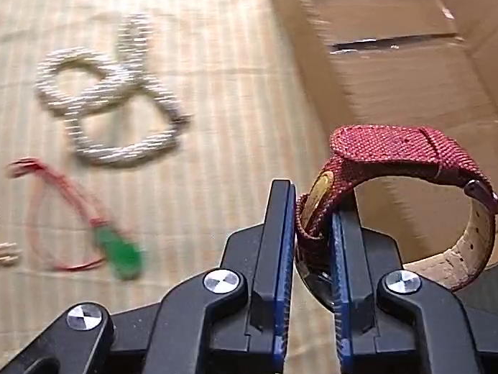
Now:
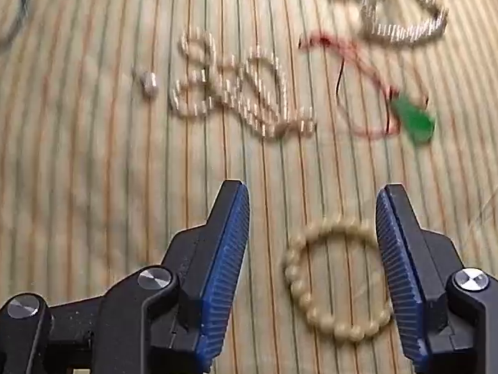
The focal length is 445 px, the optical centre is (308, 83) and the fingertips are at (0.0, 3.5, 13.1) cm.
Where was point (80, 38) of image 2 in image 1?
out of view
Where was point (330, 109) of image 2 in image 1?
[32, 240]
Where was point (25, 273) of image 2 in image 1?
out of view
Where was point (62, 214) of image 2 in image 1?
out of view
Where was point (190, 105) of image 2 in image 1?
out of view
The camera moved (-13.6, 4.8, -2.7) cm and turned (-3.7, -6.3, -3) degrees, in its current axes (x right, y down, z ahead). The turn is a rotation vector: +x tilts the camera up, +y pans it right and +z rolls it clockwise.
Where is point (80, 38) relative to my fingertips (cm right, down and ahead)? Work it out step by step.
Match in image 1: out of view, so can't triangulate
Estimated depth ≈ 21.1 cm
Right of the camera ≈ -12.0 cm
Down from the camera ≈ -2.4 cm
Offset = (right, down, depth) − fingertips = (-12.0, -2.4, 21.1) − (0.0, 3.5, 13.1) = (-12.0, -5.9, 8.0) cm
If I closed now, would that point be between the fingertips? no
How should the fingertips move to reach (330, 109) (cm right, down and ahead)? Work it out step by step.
Match in image 1: (32, 240)
Lens distortion: too large to triangulate
Estimated depth ≈ 23.3 cm
Right of the camera = (x − centre x) × depth ÷ focal length = (330 − 308) × 23.3 ÷ 445 = 1.2 cm
Down from the camera = (y − centre y) × depth ÷ focal length = (109 − 83) × 23.3 ÷ 445 = 1.4 cm
Offset = (right, down, depth) − fingertips = (1.2, 1.4, 23.3) − (0.0, 3.5, 13.1) = (1.2, -2.1, 10.2) cm
If I closed now, would that point be between the fingertips? no
